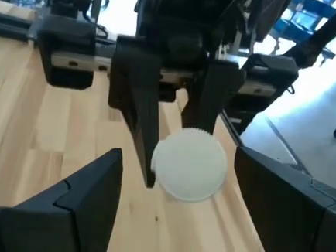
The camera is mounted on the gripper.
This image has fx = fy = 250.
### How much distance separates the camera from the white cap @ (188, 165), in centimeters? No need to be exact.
9

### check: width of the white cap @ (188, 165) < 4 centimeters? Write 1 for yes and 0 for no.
1

